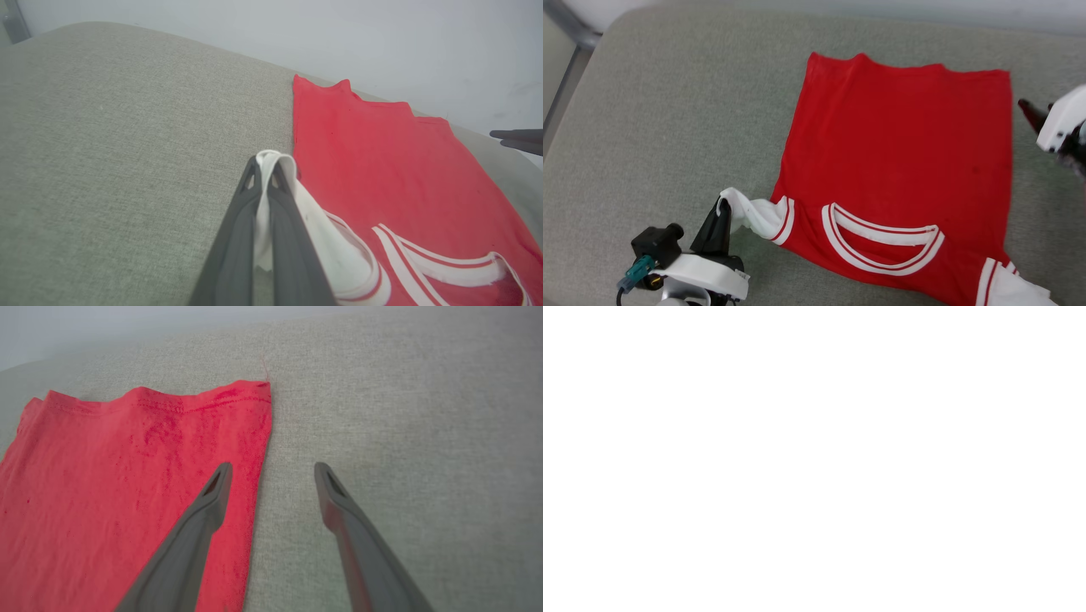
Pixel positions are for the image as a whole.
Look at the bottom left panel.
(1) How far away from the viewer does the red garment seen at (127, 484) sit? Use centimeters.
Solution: Estimated at 16.9 cm.
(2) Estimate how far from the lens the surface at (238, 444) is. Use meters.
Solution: It's 0.158 m away.
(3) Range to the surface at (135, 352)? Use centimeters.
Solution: Estimated at 24.1 cm.
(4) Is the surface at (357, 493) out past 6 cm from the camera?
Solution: yes
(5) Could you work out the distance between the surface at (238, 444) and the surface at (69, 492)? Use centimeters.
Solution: 16.5 cm
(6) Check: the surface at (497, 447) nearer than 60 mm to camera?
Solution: no
